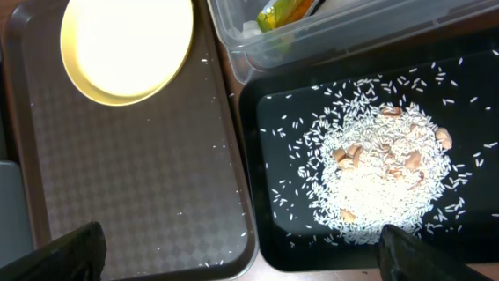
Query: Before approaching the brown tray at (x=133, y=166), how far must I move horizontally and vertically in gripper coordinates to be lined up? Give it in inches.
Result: Left: 5.2 inches / down: 4.0 inches
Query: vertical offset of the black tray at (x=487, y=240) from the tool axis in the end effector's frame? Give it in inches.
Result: Down: 4.5 inches
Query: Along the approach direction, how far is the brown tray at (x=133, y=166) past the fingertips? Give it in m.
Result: 0.239 meters
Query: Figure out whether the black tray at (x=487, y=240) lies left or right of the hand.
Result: Right
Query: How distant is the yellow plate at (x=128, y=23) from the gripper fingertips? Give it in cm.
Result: 35.4 centimeters
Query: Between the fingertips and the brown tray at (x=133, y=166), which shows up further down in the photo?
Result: The fingertips
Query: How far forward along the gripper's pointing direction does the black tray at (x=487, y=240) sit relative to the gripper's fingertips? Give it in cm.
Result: 12.6 centimeters
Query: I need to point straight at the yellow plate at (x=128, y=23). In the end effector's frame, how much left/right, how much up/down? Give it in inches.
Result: Left: 5.6 inches / up: 2.4 inches
